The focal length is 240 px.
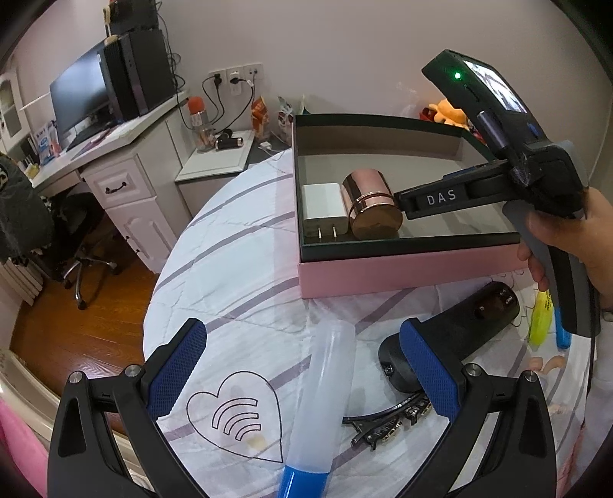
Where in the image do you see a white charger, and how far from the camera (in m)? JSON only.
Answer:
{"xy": [322, 207], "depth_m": 0.204}

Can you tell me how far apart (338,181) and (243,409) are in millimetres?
245

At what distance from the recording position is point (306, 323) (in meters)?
0.16

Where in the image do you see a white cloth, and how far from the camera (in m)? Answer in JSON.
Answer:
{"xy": [230, 276], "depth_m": 0.190}

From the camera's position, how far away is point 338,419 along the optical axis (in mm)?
119

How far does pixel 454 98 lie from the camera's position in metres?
0.09

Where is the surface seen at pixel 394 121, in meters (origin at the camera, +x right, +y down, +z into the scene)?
(0.133, -0.188, 0.283)

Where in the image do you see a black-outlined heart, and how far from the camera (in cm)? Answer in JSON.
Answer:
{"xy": [234, 418], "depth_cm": 11.9}

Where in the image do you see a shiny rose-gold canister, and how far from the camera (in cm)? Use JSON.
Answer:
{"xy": [370, 203], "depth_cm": 17.5}

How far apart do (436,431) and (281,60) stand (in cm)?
118.9

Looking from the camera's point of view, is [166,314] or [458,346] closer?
[458,346]

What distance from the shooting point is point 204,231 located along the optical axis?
22.9 cm

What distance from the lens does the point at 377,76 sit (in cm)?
81.7

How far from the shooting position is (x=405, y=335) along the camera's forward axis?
0.10 m

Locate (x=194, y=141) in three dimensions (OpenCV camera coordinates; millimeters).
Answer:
(-492, -513, 927)

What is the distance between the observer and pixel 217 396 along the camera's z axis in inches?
5.03

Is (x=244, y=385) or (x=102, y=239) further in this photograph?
(x=102, y=239)

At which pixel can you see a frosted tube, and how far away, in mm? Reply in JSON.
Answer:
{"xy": [326, 387], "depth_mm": 133}

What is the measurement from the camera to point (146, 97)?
593 mm

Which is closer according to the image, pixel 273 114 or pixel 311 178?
pixel 311 178

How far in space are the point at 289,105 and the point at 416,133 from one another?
0.79 meters

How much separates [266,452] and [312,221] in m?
0.18

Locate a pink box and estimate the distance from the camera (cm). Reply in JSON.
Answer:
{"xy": [402, 270], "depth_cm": 15.6}
